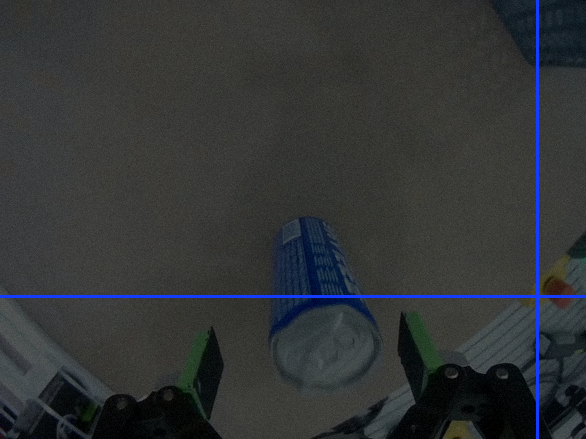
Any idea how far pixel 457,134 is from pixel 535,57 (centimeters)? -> 10.8 centimeters
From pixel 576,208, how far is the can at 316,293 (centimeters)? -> 31.8 centimeters
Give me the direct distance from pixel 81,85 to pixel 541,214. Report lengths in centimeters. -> 42.7 centimeters
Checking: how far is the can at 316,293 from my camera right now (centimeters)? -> 14.3 centimeters
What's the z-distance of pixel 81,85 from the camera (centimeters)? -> 20.3 centimeters
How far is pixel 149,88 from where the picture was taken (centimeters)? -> 21.1 centimeters
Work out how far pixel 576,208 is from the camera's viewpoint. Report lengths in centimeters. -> 26.5 centimeters
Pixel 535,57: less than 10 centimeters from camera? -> no
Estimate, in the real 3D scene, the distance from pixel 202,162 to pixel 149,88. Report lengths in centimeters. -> 7.1 centimeters
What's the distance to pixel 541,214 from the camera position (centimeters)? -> 26.4 centimeters
